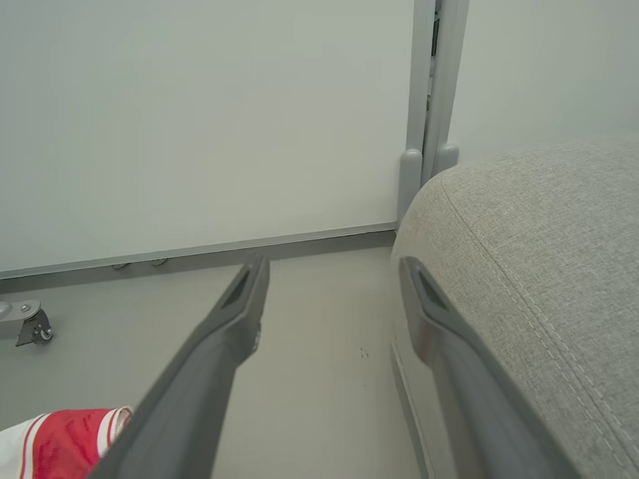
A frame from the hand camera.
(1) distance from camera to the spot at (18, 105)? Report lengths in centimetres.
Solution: 49.3 cm
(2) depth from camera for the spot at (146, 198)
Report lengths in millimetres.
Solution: 611 mm
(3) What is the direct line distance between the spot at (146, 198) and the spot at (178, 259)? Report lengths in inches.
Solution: 8.3 in
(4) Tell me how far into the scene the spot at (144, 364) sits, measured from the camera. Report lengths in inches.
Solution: 22.4 in
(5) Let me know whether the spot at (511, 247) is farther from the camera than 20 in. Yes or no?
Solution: No
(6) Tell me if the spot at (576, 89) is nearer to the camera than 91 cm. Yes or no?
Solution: Yes
